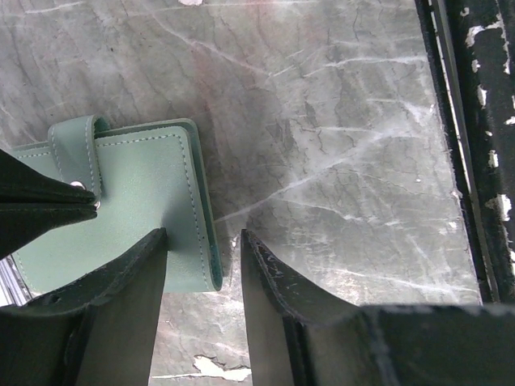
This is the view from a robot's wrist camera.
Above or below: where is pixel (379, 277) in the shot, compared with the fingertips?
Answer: Below.
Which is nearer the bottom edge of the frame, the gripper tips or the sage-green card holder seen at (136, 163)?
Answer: The gripper tips.
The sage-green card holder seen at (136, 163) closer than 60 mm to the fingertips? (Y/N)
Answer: Y.
